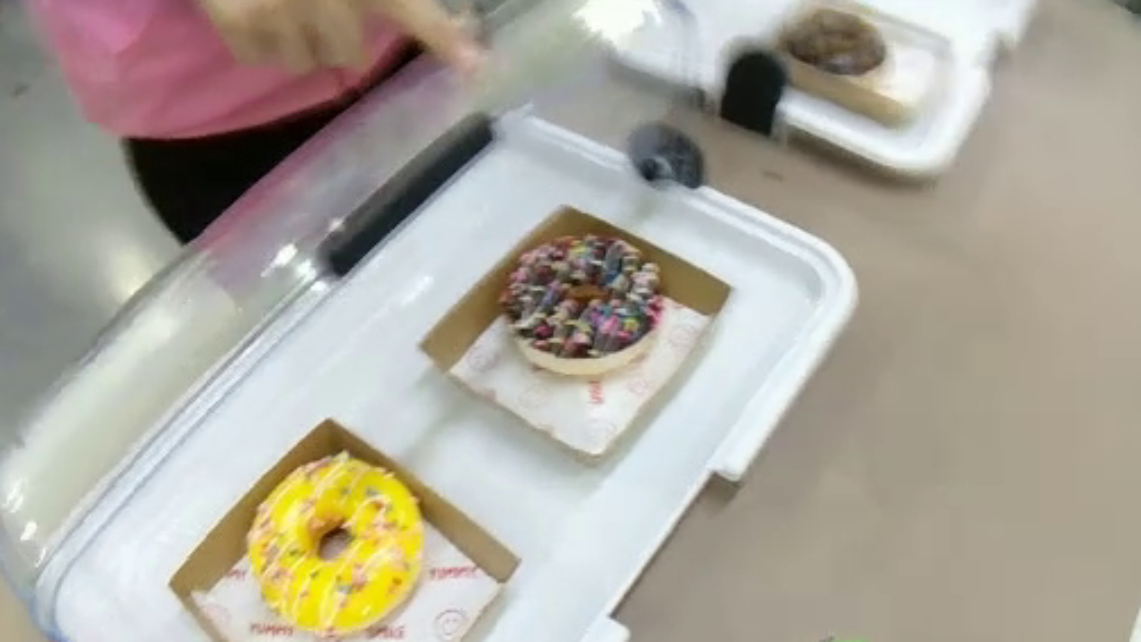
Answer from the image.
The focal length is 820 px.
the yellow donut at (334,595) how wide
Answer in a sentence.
A gripper closing on the yellow donut at (334,595) needs an opening of about 9.2 centimeters.
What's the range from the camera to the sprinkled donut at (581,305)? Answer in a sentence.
The z-distance from the camera to the sprinkled donut at (581,305) is 46.6 centimeters.
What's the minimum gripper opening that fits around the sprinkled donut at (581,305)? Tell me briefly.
The width of the sprinkled donut at (581,305) is 9.2 centimeters.
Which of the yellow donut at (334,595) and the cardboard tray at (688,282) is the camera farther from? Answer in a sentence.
Given the yellow donut at (334,595) and the cardboard tray at (688,282), the farther one from the lens is the cardboard tray.
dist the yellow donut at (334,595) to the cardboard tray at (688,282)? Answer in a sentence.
The yellow donut at (334,595) and the cardboard tray at (688,282) sit about 27.6 centimeters from each other.
